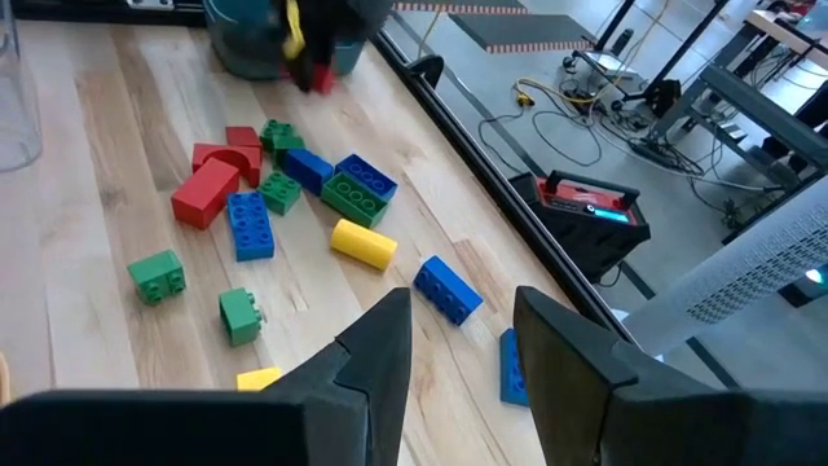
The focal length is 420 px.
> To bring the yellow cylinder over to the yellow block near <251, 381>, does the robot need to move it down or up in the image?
down
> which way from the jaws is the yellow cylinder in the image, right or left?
left
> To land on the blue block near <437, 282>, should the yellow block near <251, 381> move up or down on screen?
up
